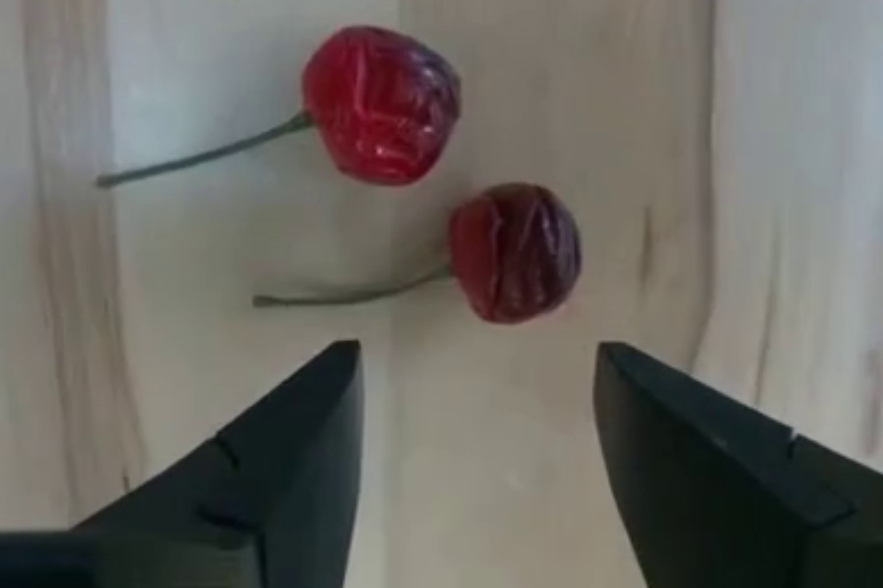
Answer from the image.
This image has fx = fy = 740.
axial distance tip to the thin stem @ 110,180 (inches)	0.6
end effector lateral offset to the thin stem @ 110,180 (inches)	left by 2.4
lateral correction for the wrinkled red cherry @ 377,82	left
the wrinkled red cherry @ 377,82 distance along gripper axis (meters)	0.008
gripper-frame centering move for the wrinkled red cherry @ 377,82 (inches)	left by 0.7, then up by 1.6
